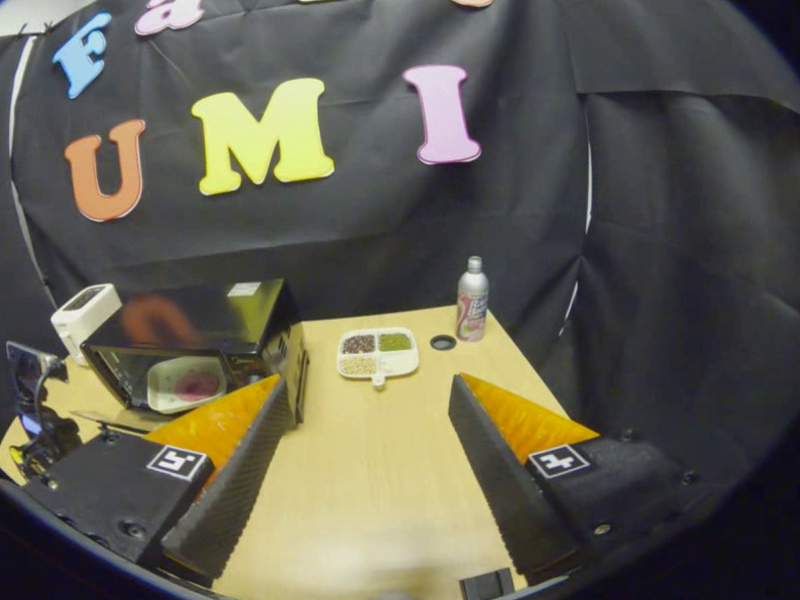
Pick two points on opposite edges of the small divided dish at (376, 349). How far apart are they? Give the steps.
True size ≈ 15.8 cm
Opposite edges: (337, 357), (418, 357)
Size in the image = 418 − 337 = 81 px
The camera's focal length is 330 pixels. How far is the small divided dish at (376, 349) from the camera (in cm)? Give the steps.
Distance = focal length × true size ÷ size in the image = 330 × 15.8 ÷ 81 = 64.4 cm
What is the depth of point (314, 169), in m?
0.744
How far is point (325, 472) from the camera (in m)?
0.362
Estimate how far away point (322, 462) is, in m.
0.382
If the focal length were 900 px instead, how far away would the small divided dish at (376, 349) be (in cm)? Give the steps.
Distance = focal length × true size ÷ size in the image = 900 × 15.8 ÷ 81 = 175.6 cm
